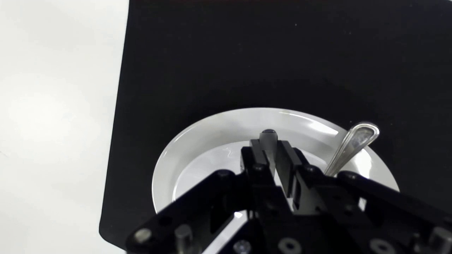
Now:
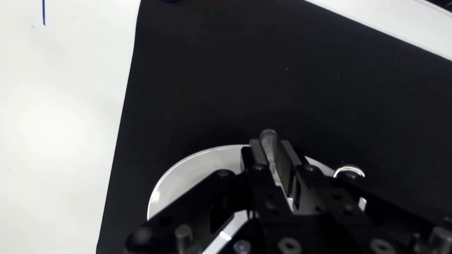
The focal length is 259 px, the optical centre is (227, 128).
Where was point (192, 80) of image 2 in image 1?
[192, 48]
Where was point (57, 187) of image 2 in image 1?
[51, 175]
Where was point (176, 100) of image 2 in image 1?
[175, 71]
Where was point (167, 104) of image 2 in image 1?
[165, 76]
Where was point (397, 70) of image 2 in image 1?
[409, 22]
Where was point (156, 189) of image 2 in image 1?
[160, 168]
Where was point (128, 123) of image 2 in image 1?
[124, 101]
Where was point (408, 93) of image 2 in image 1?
[420, 47]
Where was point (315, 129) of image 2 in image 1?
[323, 93]
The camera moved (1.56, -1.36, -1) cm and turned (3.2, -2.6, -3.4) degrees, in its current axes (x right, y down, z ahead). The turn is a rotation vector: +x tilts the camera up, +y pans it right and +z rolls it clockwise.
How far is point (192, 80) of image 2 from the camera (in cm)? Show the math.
Same point in image 1: (192, 48)
Lens distortion: small
Without the rotation = (192, 48) rotated by (-3.2, 2.6, 3.4) degrees = (209, 62)
Disparity in y = 62 − 80 = -18 px
Pixels from centre = 62 − 128 = -66 px
Depth = (focal length × move down − pixels from centre × move ahead) / disparity = (259 × (-1.36) − (-66) × (-1)) / (-18) = (-352.24 − 66) / (-18) = -418.24 / (-18) = 23.2 cm
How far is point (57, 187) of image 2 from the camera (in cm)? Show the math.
Same point in image 1: (51, 175)
Lens distortion: small
Without the rotation = (51, 175) rotated by (-3.2, 2.6, 3.4) degrees = (63, 178)
Disparity in y = 178 − 187 = -9 px, too small to triangulate
Depth ≈ 36.0 cm
